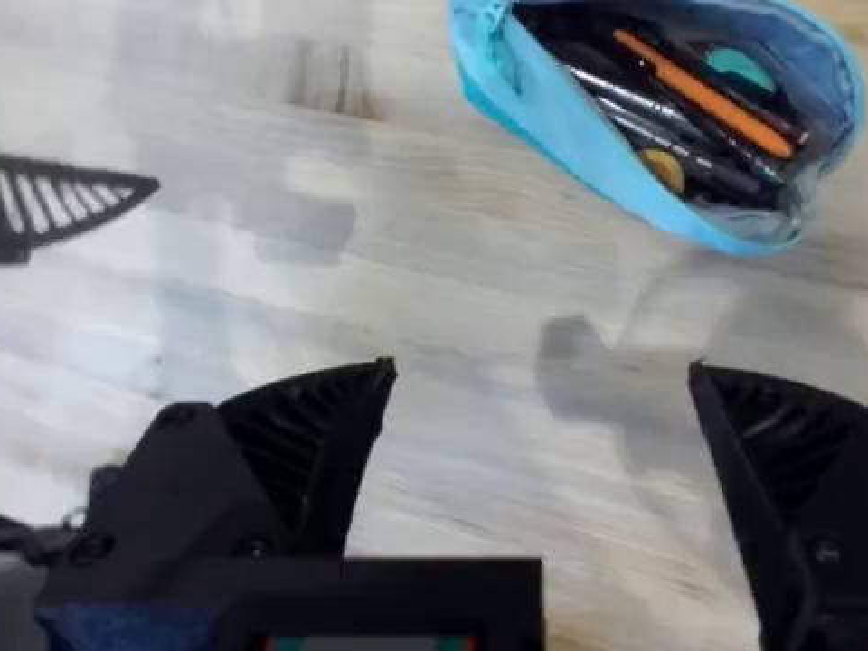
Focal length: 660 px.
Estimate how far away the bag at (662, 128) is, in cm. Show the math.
True span ≈ 19.8 cm
Opposite edges: (503, 128), (859, 128)
Apparent span = 859 - 503 = 356 px
Distance = focal length * true span / apparent span = 660 * 19.8 / 356 = 36.7 cm
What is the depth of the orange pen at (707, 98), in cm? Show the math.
True span ≈ 11.1 cm
Opposite edges: (615, 37), (791, 155)
Apparent span = sqrt((791 - 615)^2 + (155 - 37)^2) = 212 px
Distance = focal length * true span / apparent span = 660 * 11.1 / 212 = 34.6 cm
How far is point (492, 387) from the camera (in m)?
0.43
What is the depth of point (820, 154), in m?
0.34
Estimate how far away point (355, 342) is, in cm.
45.3
